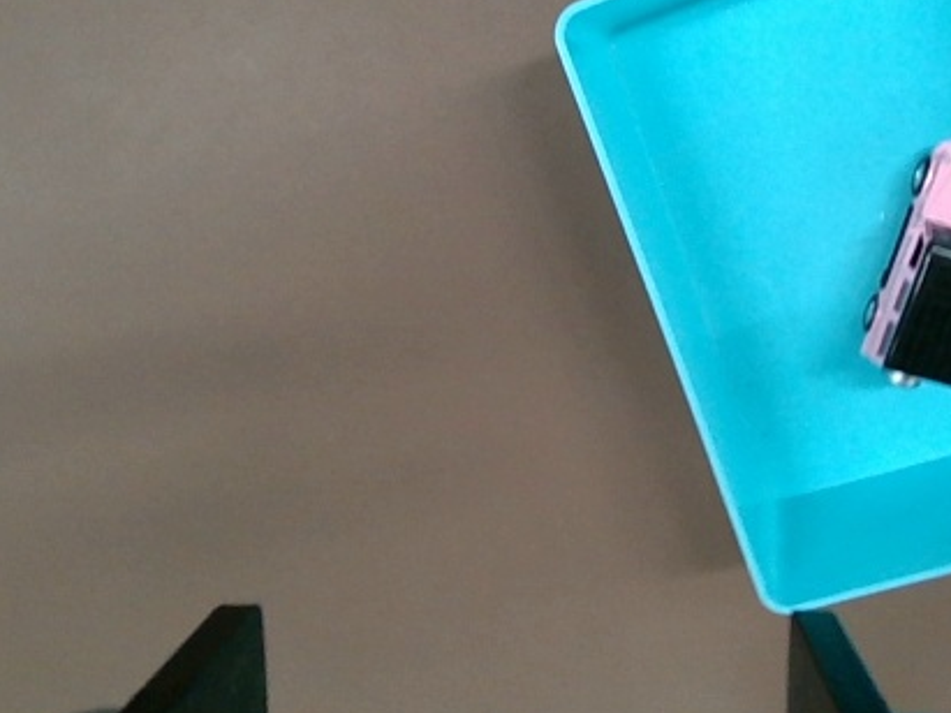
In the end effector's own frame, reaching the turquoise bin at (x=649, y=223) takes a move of 1.6 in to the right, 2.6 in up and 12.2 in forward.
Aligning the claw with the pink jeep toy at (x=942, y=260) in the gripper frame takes 7.4 in to the right and 1.9 in up.
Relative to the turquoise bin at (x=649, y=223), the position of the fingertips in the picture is lower.
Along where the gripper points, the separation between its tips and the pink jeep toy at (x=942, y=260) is 11.4 in.
